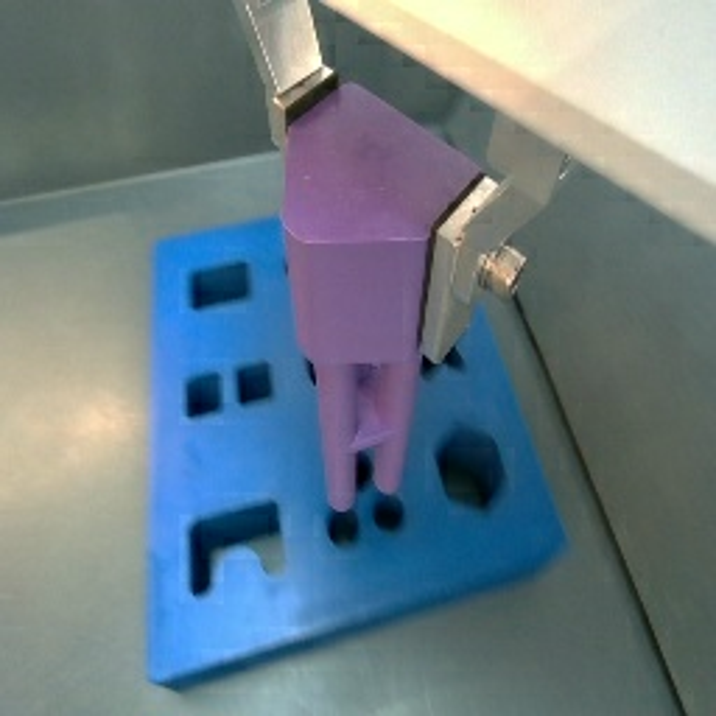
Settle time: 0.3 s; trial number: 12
Query: From this vantage point, how far off is point (x=426, y=664)? A rough figure will do.
Result: Maybe 259 mm.
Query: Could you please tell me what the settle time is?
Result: 0.3 s
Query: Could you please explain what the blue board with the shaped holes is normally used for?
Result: It is normally used for fitting matching shaped pieces or pegs into its holes.
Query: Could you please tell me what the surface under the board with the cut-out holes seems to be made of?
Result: Smooth metal, possibly stainless steel
Query: In this picture, how far from the camera is the blue block @ (x=169, y=462)? A rough figure will do.
Result: Depth: 255 mm.
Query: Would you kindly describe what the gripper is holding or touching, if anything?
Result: The gripper is holding a purple piece with round pegs extending from its underside.
Query: How far is it from point (x=493, y=376) over to the blue block @ (x=169, y=462)? A rough figure will do.
Result: Somewhere around 206 mm.
